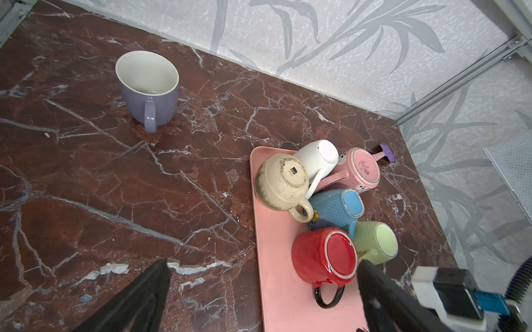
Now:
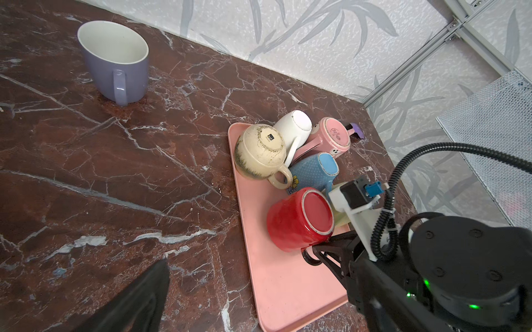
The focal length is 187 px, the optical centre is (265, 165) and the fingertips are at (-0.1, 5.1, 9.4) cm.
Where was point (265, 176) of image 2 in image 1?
[285, 209]
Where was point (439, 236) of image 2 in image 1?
out of view
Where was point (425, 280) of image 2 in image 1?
out of view
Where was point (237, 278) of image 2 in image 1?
[249, 316]
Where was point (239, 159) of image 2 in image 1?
[259, 190]
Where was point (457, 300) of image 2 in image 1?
out of view
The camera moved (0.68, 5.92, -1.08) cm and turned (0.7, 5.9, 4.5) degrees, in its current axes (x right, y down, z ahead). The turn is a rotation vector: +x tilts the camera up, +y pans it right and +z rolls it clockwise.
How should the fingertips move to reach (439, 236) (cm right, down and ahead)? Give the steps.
Match in image 1: out of view, so can't triangulate
Estimated depth ≈ 15.1 cm
Right of the camera ≈ 14.1 cm
Down from the camera ≈ 5.4 cm
Offset = (right, down, depth) - fingertips = (14.1, 5.4, 15.1) - (-0.1, 5.1, 9.4) = (14.2, 0.3, 5.7) cm
Is that point where the fingertips would close? no
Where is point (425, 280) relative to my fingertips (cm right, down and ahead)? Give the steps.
Match in image 1: out of view, so can't triangulate
Estimated depth ≈ 14.4 cm
Right of the camera ≈ 12.4 cm
Down from the camera ≈ 8.4 cm
Offset = (right, down, depth) - fingertips = (12.4, 8.4, 14.4) - (-0.1, 5.1, 9.4) = (12.5, 3.3, 5.0) cm
Is that point where the fingertips would close? no
